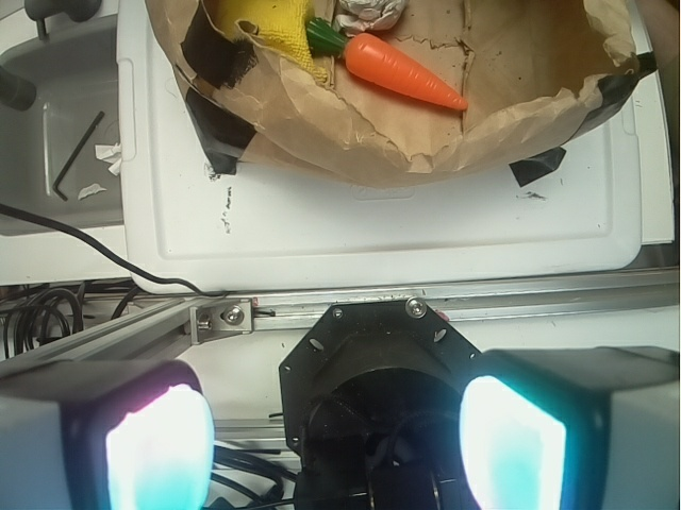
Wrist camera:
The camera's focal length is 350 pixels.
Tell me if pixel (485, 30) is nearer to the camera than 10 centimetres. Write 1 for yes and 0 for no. 0
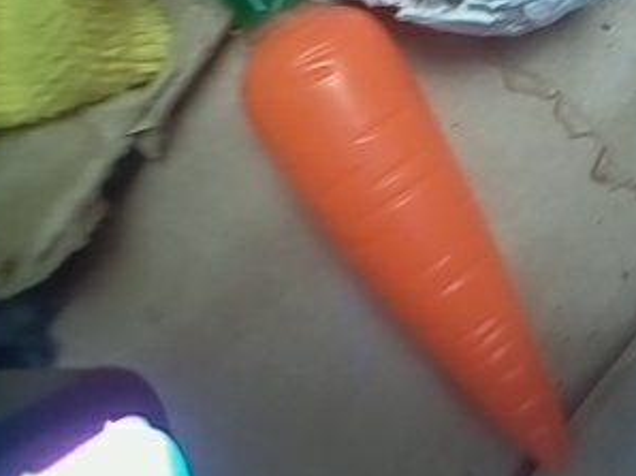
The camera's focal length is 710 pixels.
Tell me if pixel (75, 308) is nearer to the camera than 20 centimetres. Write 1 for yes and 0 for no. 1
